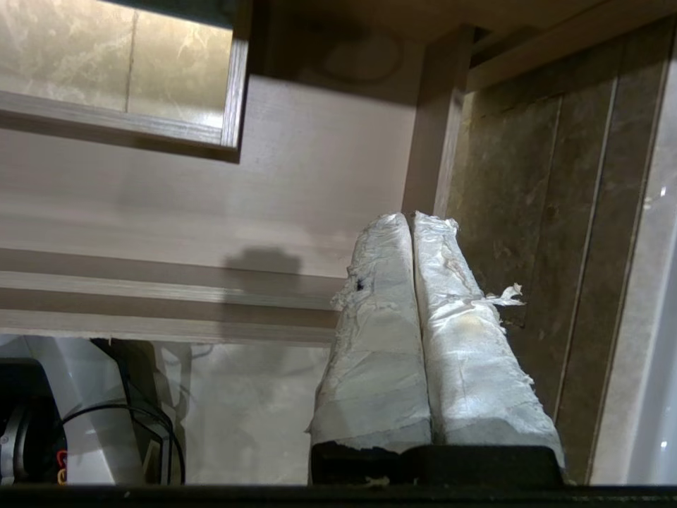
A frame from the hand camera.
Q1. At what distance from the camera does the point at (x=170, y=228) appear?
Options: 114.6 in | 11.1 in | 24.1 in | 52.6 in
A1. 24.1 in

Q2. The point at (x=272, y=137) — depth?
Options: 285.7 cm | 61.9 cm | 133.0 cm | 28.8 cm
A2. 61.9 cm

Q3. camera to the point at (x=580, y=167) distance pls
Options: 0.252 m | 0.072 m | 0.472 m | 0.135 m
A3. 0.472 m

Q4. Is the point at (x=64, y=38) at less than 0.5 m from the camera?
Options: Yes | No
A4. No

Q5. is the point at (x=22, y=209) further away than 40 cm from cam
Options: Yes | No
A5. Yes

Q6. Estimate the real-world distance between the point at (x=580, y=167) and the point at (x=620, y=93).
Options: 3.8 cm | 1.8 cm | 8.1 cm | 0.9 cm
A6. 8.1 cm

